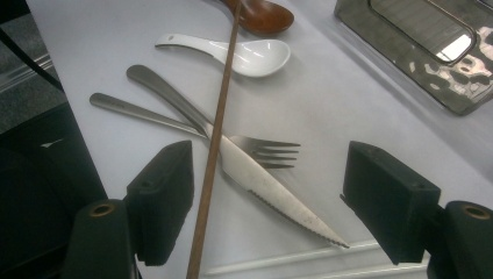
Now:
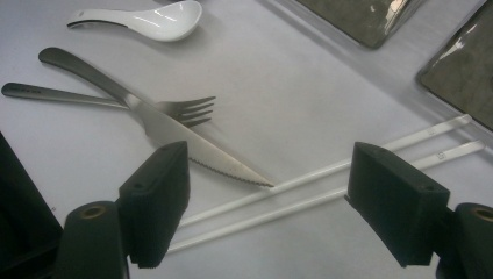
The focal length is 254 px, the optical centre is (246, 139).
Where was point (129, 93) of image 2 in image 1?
[208, 122]
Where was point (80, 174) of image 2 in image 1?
hidden
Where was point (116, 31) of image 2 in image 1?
[200, 58]
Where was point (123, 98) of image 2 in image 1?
[202, 126]
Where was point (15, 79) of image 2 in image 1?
[102, 90]
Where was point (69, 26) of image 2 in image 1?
[156, 47]
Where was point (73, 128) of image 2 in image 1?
[150, 147]
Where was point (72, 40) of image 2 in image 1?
[158, 60]
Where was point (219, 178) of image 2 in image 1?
[289, 225]
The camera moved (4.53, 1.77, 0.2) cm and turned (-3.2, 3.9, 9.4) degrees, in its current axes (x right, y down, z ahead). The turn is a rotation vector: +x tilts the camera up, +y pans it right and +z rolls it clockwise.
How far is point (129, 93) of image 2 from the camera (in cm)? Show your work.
Same point in image 1: (208, 122)
Lens distortion: small
Without the rotation = (208, 122) rotated by (3.2, -3.9, -9.4) degrees = (186, 115)
Disparity in x = 186 - 129 = 57 px
Pixels from centre = 186 - 246 = -60 px
Depth = (focal length * move right - pixels from centre * move ahead) / disparity = (254 * 4.53 - (-60) * 0.2) / 57 = (1150.62 - (-12)) / 57 = 1162.62 / 57 = 20.4 cm
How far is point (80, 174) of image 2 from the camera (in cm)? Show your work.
Same point in image 1: hidden, so can't triangulate
Depth ~ 18.5 cm
